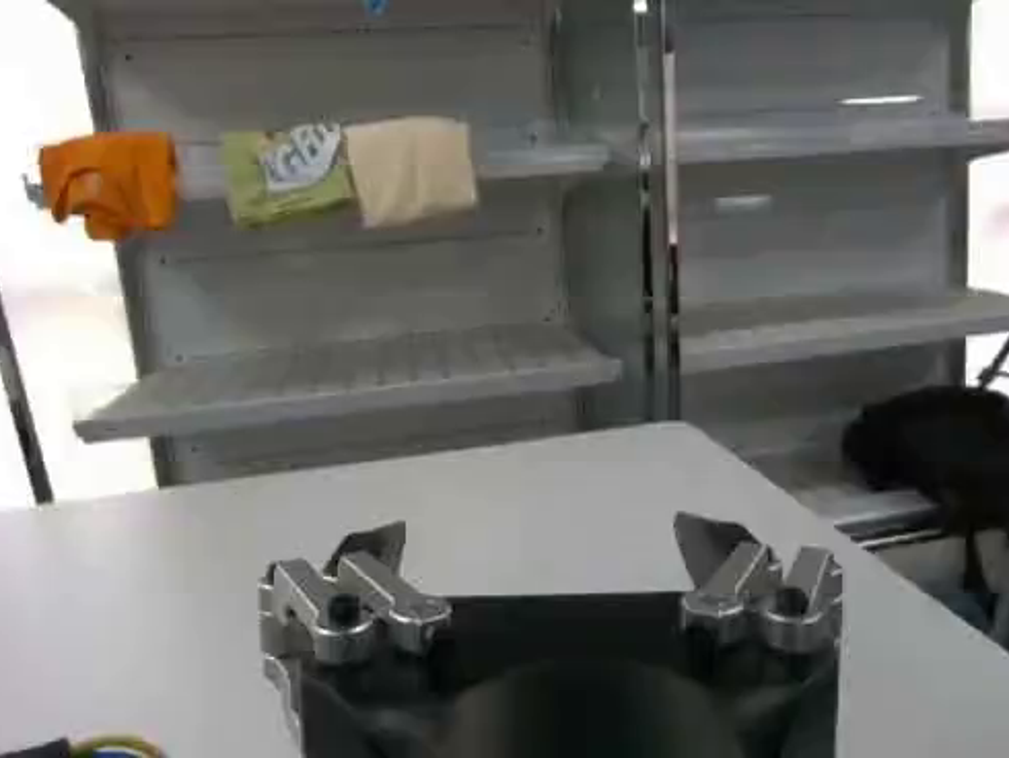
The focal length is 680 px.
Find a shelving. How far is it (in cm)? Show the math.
Location: (408, 369)
Opposite edges: (105, 405), (592, 350)
Apparent span = √((592 − 105)² + (405 − 350)²) = 490 px
Real span ≈ 86.7 cm
Distance = focal length × real span / apparent span = 680 × 86.7 / 490 = 120.3 cm
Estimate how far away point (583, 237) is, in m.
1.395
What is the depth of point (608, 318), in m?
1.306
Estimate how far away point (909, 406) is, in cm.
145.9
